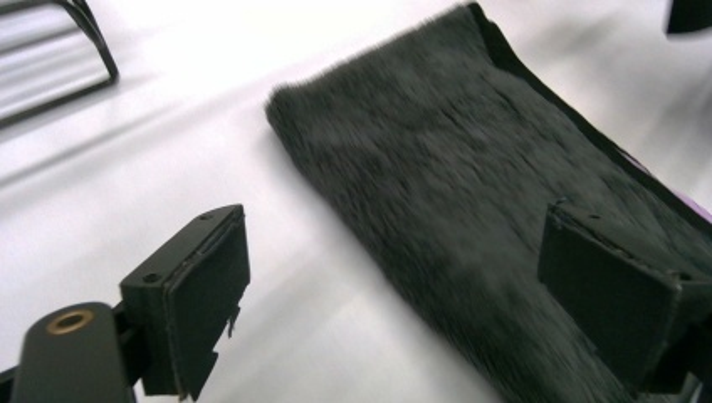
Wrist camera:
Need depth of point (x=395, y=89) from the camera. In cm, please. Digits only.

17.7

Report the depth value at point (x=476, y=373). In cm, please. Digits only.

14.0

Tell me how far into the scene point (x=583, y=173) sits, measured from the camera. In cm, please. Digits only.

17.8

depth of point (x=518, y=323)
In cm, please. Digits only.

13.8

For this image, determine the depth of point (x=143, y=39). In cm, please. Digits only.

18.8

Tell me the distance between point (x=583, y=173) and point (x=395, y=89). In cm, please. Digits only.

10.2

